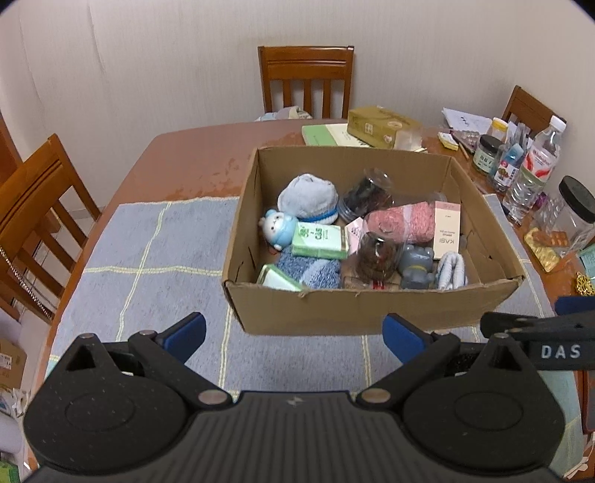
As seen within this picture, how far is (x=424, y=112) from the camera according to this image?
112.1 cm

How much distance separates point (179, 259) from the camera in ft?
1.179

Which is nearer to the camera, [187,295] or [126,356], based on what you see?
[126,356]

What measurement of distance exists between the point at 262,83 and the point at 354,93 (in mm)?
411

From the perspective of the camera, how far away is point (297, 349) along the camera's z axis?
11.10 inches

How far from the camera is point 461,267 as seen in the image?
266 millimetres

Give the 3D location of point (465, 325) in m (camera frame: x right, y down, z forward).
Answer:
(0.207, 0.092, 0.280)

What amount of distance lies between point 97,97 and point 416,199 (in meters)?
1.456

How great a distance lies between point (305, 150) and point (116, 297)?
32.5 centimetres

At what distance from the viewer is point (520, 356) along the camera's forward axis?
0.065 metres

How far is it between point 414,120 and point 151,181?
53.6 centimetres

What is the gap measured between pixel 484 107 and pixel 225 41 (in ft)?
4.218

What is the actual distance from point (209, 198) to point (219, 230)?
3.36 inches

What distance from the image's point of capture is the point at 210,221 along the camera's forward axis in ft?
1.320

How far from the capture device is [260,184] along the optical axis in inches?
15.15

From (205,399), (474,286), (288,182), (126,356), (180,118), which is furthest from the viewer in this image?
(180,118)

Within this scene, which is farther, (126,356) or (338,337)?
(338,337)

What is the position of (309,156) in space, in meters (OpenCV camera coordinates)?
(0.019, -0.125, 0.356)

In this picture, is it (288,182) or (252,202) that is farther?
(288,182)

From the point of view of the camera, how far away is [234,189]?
46.4 cm

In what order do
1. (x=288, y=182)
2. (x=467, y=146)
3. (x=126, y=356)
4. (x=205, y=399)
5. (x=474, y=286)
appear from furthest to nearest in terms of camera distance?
(x=467, y=146)
(x=288, y=182)
(x=474, y=286)
(x=126, y=356)
(x=205, y=399)

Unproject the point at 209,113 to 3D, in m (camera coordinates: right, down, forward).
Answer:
(-0.392, -0.629, 1.123)

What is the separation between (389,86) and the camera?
40.80 inches
